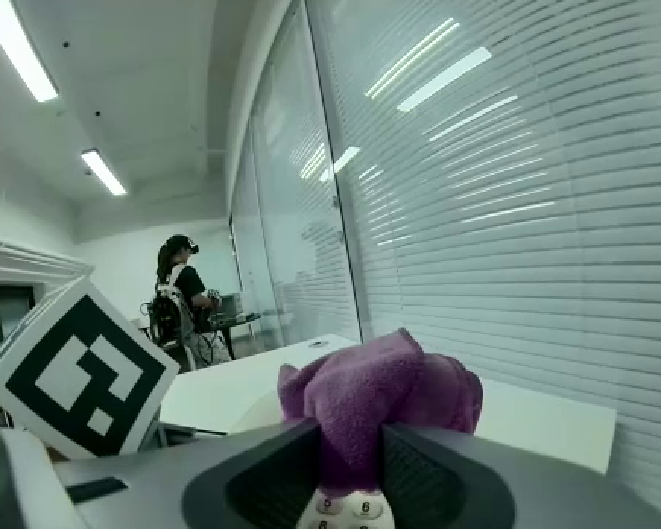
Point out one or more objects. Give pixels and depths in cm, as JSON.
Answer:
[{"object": "cloth", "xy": [376, 388], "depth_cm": 8.9}]

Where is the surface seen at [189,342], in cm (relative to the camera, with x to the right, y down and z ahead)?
(-103.6, 53.3, 146.9)

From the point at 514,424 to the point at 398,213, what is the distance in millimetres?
453

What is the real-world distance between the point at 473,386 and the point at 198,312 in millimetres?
1884

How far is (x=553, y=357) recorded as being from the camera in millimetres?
231

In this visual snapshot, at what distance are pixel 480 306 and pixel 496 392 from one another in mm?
150

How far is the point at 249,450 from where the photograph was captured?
0.06m

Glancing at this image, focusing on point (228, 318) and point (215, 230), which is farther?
point (215, 230)

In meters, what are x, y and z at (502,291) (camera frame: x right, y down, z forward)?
(0.276, 0.035, 0.313)

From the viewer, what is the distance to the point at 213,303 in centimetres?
173.5

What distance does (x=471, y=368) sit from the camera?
364 millimetres

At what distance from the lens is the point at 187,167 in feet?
13.12

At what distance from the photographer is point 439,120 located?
0.38m

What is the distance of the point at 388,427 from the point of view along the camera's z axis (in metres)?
0.08

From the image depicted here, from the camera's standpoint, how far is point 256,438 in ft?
0.22

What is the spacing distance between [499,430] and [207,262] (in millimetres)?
4817

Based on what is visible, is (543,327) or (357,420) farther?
(543,327)

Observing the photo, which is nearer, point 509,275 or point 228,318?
point 509,275
